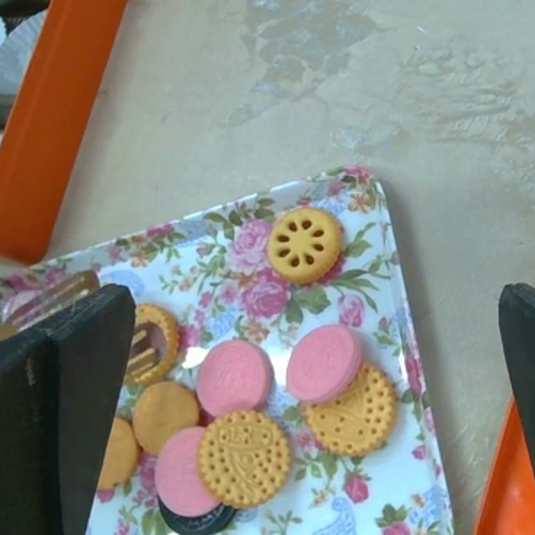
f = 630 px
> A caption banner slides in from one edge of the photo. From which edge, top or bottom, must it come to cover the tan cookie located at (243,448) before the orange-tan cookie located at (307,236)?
bottom
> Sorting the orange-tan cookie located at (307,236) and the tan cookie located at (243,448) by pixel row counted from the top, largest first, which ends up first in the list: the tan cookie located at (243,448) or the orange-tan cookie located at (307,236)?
the tan cookie
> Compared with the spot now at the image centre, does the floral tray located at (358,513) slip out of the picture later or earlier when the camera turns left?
earlier
